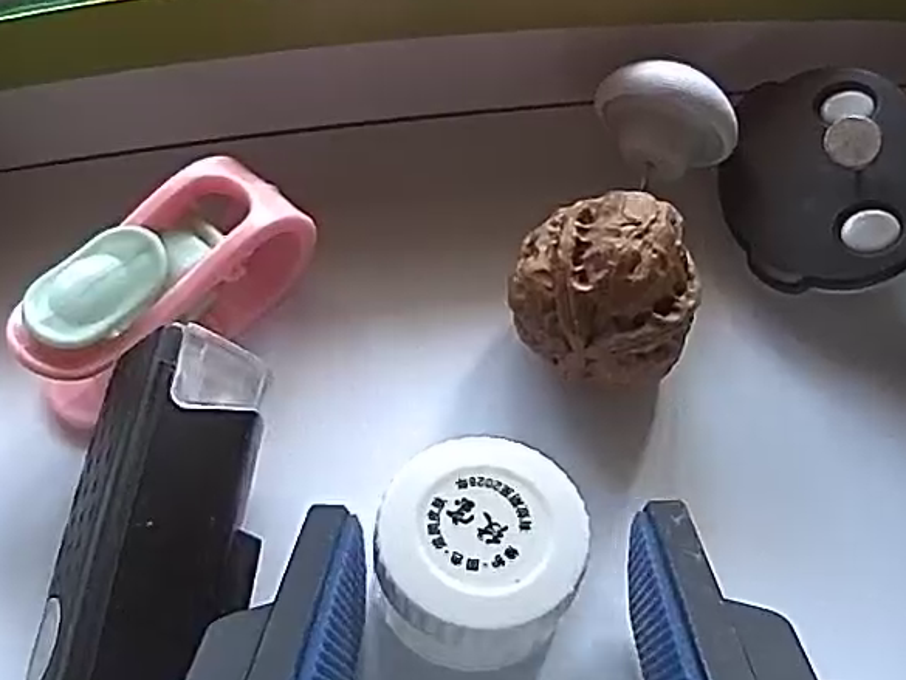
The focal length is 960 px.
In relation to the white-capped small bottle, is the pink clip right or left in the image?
left
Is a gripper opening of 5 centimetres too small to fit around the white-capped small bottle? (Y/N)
N.
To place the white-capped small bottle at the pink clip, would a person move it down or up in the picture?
up
